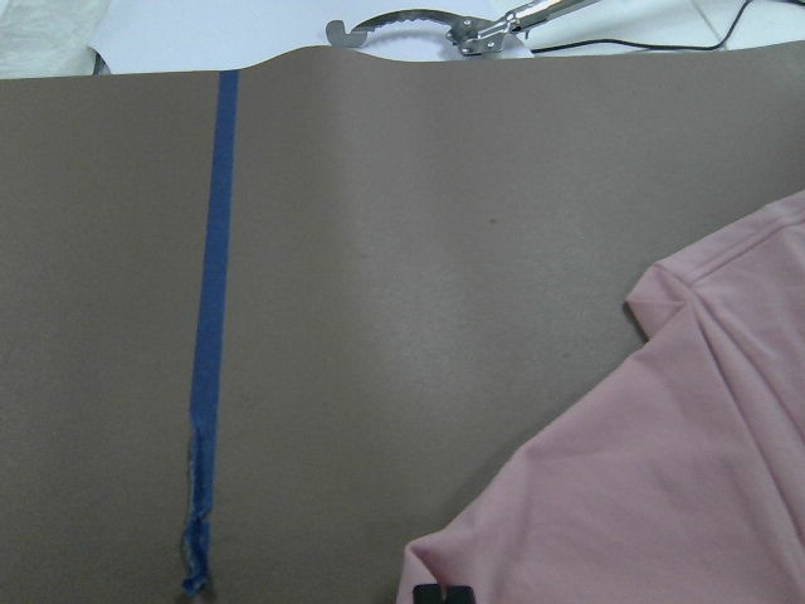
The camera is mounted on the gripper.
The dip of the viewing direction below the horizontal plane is 57 deg.
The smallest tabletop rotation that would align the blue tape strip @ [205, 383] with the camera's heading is 10 deg.
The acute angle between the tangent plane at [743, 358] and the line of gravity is 87 deg.
